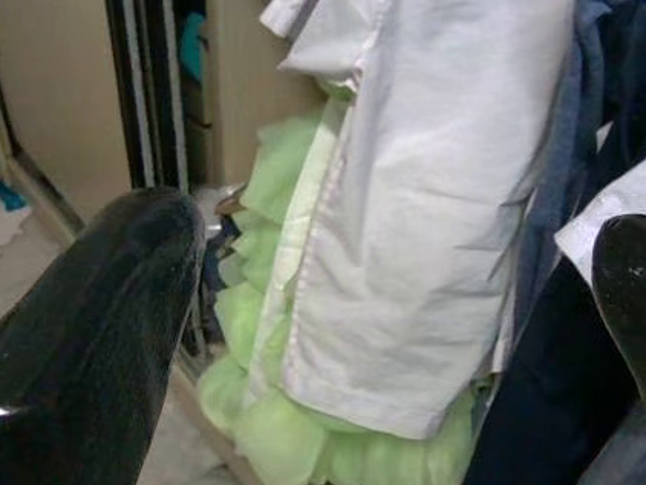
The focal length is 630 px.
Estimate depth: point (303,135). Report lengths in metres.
Approximately 0.664 metres.

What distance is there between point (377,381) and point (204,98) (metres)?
~0.559 metres

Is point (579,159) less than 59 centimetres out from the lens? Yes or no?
yes

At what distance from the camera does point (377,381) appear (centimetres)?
It's 57.9 centimetres away.

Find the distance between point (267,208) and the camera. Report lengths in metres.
About 0.674 metres.

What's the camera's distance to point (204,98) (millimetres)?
The depth is 953 millimetres.

